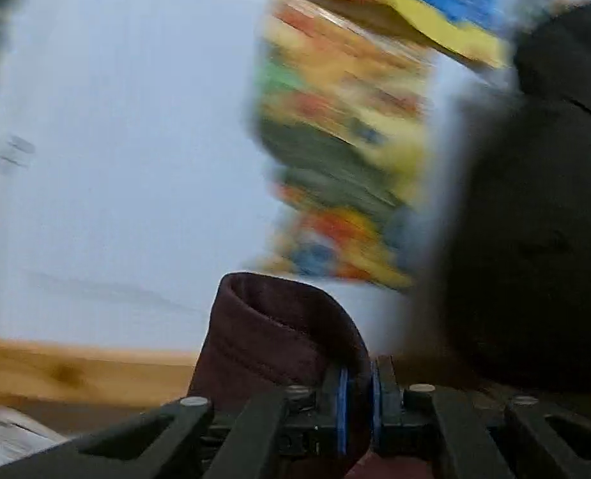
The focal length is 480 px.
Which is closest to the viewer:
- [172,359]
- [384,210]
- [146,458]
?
[146,458]

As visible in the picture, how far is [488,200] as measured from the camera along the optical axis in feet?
1.35

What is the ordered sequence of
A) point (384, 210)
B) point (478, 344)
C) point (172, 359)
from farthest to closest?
1. point (384, 210)
2. point (172, 359)
3. point (478, 344)

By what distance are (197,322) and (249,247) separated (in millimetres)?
109

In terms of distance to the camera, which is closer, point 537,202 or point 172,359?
point 537,202

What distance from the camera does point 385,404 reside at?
0.10 m

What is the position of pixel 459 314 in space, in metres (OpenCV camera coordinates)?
(0.152, 0.070, 0.423)

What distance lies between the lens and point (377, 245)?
644 mm

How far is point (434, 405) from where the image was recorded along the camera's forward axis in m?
0.09

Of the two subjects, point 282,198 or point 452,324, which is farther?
point 282,198

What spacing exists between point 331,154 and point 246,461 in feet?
1.85

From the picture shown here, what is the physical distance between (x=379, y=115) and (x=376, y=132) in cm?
2.6

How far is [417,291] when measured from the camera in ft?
2.20

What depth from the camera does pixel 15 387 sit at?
16.03 inches

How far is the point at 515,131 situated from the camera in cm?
45.4

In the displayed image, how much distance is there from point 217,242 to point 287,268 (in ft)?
0.32

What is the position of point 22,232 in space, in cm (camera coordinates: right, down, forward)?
(-30.9, -1.0, 47.1)

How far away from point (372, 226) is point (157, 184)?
0.29 metres

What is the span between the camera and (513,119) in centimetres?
47.7

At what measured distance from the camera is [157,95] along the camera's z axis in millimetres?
526

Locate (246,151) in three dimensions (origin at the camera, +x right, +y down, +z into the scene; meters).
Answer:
(-0.060, -0.107, 0.571)

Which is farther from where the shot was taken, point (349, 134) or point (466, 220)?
point (349, 134)

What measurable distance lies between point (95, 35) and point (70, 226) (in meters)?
0.22
